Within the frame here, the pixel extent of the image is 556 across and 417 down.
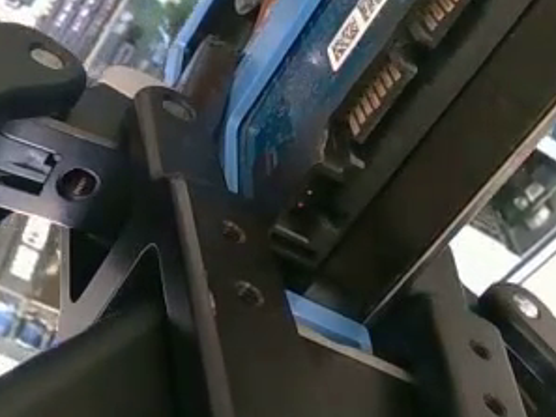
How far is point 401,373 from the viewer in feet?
0.316

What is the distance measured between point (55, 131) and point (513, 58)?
0.059m

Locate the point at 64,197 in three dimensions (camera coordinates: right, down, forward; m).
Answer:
(-0.030, -0.002, 0.104)

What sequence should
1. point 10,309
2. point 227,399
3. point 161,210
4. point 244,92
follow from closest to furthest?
point 227,399
point 161,210
point 244,92
point 10,309

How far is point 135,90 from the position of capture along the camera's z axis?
0.116 meters

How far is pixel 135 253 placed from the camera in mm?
93

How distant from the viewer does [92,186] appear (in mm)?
106

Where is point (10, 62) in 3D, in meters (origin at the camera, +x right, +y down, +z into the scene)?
(-0.036, -0.019, 0.095)

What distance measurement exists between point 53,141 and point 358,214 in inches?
1.67

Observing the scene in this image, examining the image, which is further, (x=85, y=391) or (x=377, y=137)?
(x=377, y=137)

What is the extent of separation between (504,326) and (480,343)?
18 mm

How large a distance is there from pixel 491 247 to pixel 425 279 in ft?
0.940

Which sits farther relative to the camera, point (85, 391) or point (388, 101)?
point (388, 101)

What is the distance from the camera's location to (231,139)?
0.398 ft

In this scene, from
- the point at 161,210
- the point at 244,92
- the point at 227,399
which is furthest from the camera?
the point at 244,92

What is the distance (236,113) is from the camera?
123mm

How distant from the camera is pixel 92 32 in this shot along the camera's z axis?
45.5cm

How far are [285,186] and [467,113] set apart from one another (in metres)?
0.027

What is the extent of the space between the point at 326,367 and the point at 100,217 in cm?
4.0

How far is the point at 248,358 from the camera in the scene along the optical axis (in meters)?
0.073

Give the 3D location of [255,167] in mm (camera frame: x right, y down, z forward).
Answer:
(-4, -6, 113)

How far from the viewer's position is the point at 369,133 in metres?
0.096
